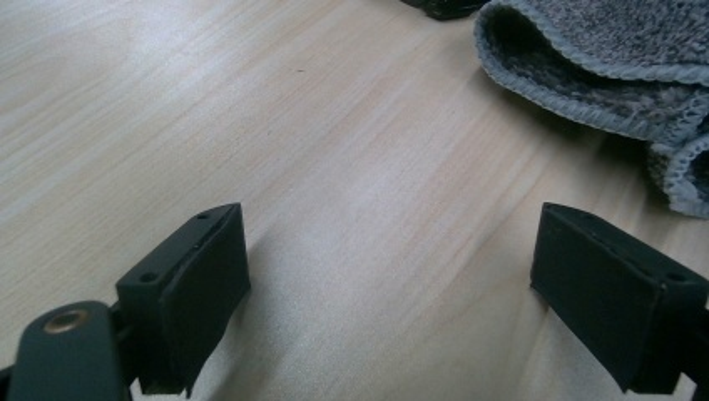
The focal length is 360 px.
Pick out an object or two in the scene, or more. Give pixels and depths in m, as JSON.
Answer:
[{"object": "grey cloth", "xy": [602, 76], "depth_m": 0.109}]

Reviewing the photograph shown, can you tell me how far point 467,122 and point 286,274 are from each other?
83 mm

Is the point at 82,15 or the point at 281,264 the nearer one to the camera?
the point at 281,264

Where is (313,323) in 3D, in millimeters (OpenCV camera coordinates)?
(-11, 33, 99)

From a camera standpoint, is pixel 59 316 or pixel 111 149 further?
pixel 111 149

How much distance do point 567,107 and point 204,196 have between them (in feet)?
0.394

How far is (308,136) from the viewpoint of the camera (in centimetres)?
12.8

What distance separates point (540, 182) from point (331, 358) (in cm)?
8.7

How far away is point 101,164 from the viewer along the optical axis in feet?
0.401

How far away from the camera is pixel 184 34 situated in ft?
0.505

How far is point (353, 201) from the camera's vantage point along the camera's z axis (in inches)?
4.59

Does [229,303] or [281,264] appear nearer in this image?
[229,303]

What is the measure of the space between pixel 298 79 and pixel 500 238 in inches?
3.70

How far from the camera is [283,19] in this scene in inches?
6.24

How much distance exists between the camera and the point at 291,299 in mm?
102

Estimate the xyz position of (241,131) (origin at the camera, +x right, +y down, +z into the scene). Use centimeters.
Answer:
(-4.0, -2.5, 12.9)

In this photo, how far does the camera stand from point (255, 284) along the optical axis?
104 millimetres

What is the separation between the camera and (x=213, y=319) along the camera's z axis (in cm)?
7.6
